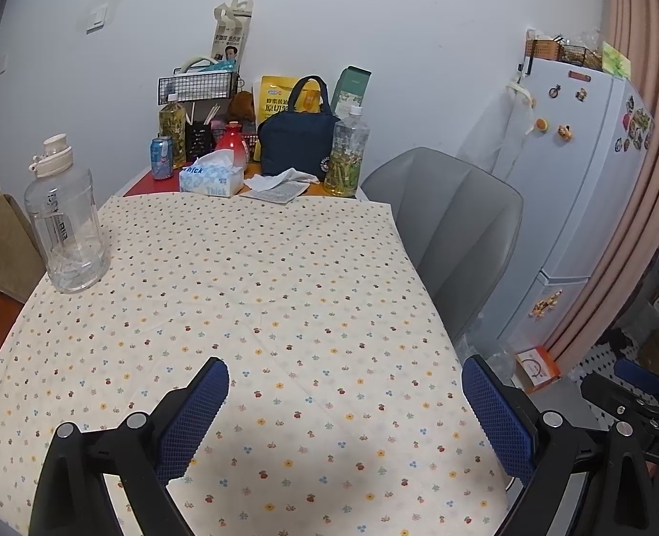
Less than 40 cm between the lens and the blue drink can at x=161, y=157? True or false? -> false
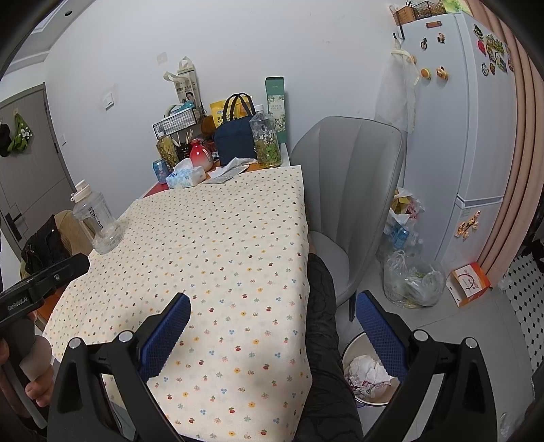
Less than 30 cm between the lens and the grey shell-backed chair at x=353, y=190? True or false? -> false
